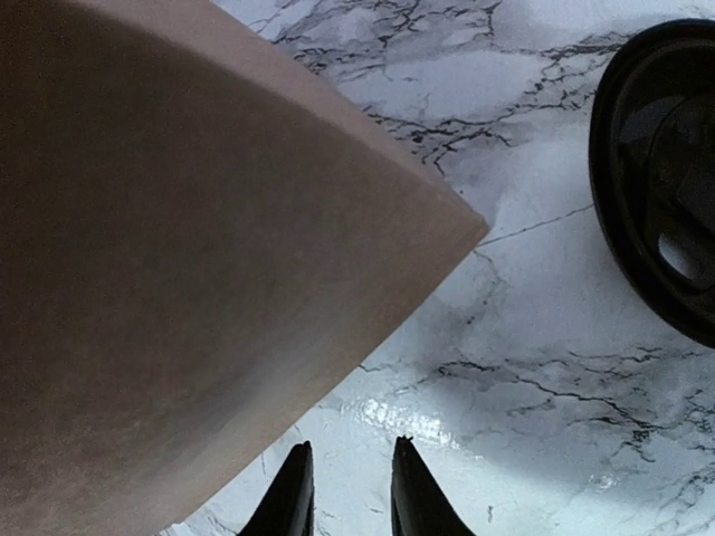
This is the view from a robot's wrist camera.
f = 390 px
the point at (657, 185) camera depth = 8.2 centimeters
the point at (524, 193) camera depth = 10.8 centimeters
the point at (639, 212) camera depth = 8.5 centimeters
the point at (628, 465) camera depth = 8.9 centimeters
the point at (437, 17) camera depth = 11.9 centimeters
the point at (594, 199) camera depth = 7.9 centimeters
